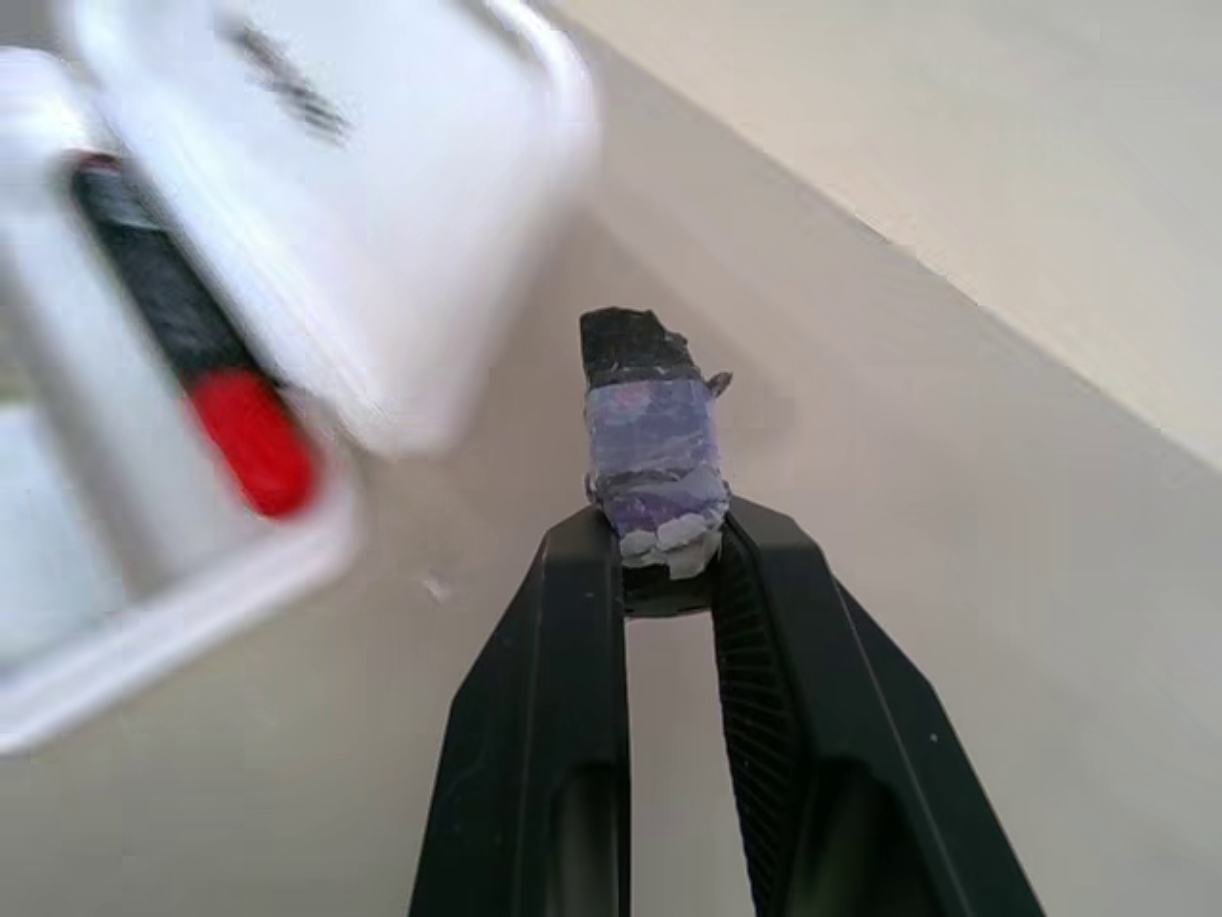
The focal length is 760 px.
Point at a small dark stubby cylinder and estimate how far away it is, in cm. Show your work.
Position in the image: (655, 444)
Edge pixels: (589, 444), (716, 444)
Size in the image = 716 − 589 = 127 px
Physical size ≈ 1.5 cm
Depth = focal length × physical size ÷ size in the image = 760 × 1.5 ÷ 127 = 9.0 cm
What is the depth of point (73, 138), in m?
0.222
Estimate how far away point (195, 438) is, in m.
0.171
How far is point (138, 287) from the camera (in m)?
0.175
